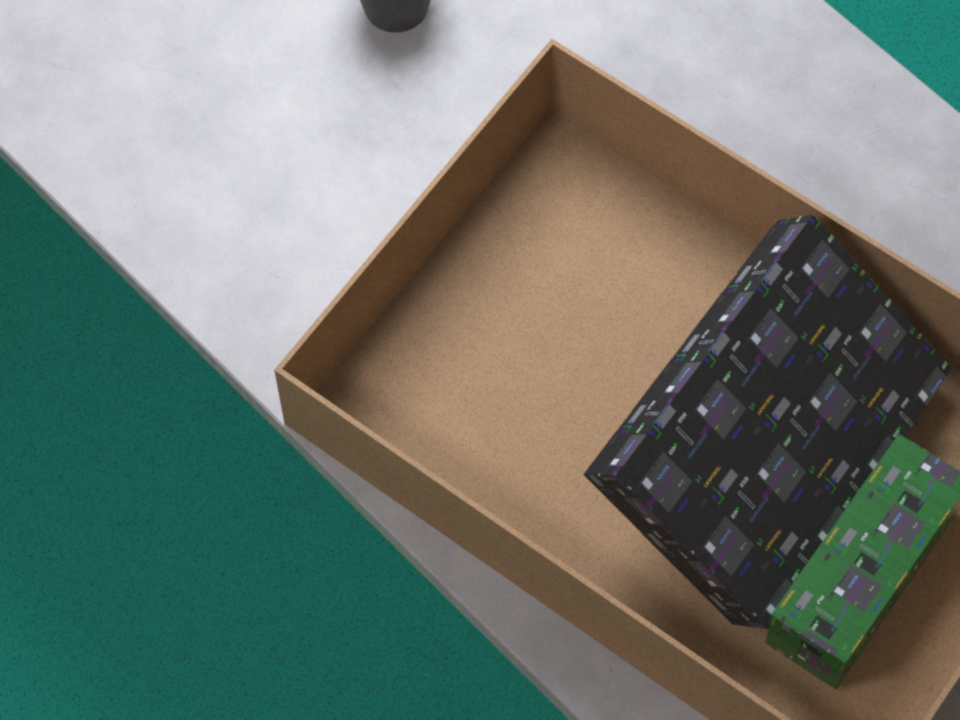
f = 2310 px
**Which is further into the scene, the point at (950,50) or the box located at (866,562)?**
point at (950,50)

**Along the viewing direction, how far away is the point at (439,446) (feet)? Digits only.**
6.7

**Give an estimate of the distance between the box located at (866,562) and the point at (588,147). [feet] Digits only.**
1.6

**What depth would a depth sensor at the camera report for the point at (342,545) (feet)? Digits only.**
8.9

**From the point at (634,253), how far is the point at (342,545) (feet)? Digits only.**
2.4

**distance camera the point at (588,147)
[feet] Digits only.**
7.1

